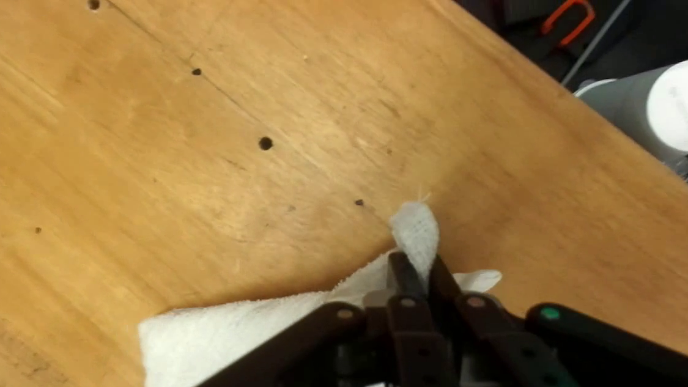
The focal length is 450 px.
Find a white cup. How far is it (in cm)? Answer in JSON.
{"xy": [663, 104], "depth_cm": 30.7}
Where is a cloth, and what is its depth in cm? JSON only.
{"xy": [199, 338], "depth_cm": 29.6}
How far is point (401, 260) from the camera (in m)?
0.160
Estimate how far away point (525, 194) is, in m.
0.304
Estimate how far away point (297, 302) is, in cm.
28.8
